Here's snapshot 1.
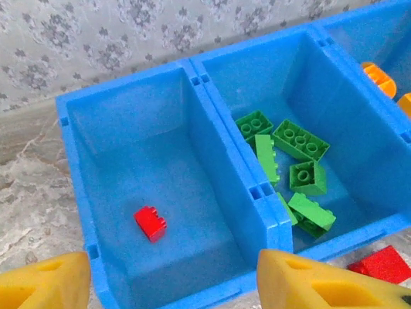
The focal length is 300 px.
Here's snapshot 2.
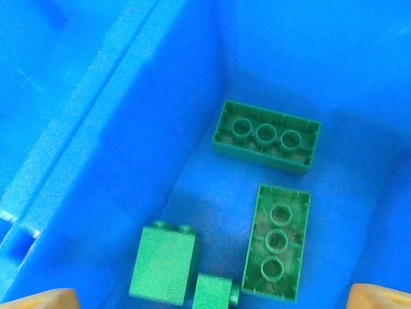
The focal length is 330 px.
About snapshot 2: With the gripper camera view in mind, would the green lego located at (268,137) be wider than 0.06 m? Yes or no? no
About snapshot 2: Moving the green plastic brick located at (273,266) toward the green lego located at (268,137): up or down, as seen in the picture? up
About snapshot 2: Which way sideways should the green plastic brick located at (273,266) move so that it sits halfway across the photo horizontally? left
